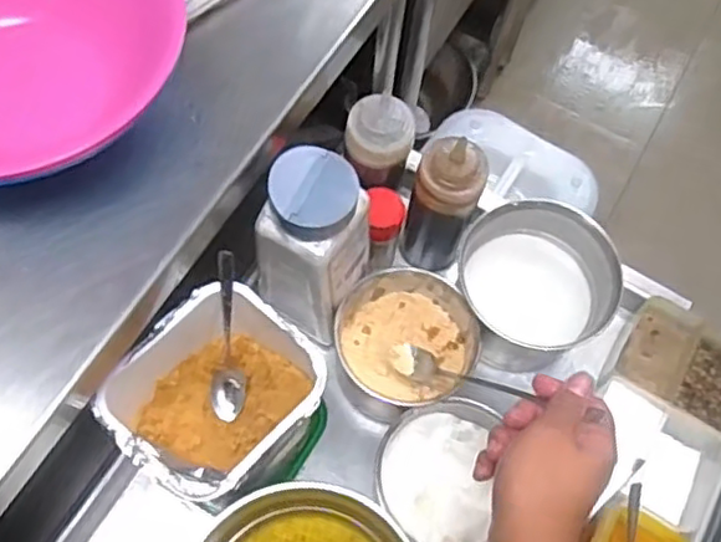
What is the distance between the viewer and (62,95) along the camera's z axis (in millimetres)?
506

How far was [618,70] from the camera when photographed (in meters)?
1.73

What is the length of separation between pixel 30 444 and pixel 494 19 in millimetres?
1160

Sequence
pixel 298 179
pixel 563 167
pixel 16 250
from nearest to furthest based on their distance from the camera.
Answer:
pixel 16 250, pixel 298 179, pixel 563 167

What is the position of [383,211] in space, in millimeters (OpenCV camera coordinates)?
(20, -52, 663)

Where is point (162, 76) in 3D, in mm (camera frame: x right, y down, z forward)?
(-121, -118, 462)

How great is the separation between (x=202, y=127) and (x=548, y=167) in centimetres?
68.5

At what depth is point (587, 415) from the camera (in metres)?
0.51

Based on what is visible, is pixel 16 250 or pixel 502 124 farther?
pixel 502 124

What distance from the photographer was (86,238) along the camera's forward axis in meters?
0.50

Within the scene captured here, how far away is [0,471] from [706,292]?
53.73 inches

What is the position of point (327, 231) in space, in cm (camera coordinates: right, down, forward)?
(-2.4, -2.8, 54.9)

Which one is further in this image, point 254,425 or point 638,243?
point 638,243

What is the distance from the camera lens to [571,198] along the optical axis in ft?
3.53

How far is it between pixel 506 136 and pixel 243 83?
65.1 cm

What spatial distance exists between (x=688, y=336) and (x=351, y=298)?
31.7cm

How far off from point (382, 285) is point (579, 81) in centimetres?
122.1

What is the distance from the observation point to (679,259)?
1.51 m

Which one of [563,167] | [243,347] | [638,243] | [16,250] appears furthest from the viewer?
[638,243]

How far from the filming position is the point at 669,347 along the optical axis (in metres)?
0.70

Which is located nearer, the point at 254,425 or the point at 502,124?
the point at 254,425

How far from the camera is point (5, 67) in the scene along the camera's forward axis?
504mm

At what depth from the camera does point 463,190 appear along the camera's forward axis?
0.61m
